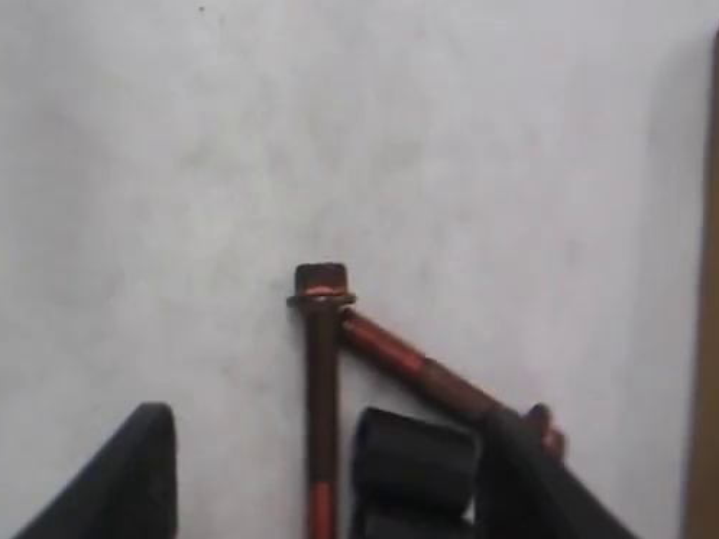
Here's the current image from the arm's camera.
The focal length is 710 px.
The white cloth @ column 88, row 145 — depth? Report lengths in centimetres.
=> 17.5
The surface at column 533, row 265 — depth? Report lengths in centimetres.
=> 19.1
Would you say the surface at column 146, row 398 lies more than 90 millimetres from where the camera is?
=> yes
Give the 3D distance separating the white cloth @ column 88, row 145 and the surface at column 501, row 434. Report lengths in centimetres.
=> 12.0
